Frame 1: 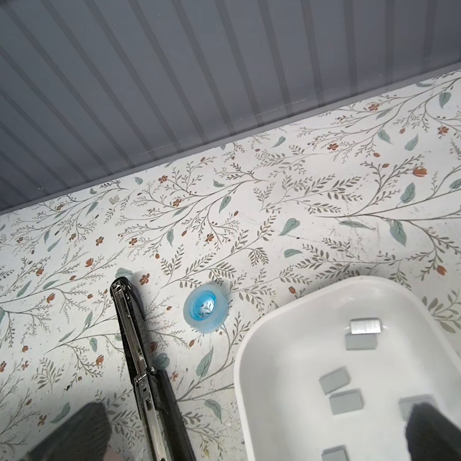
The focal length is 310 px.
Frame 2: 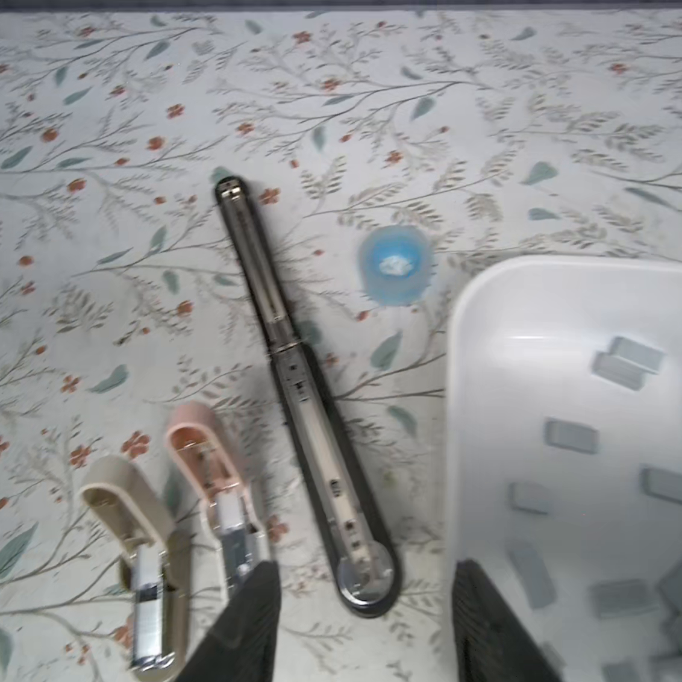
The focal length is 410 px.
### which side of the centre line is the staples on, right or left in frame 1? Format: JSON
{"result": "right"}

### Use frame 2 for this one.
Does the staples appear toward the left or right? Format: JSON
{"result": "right"}

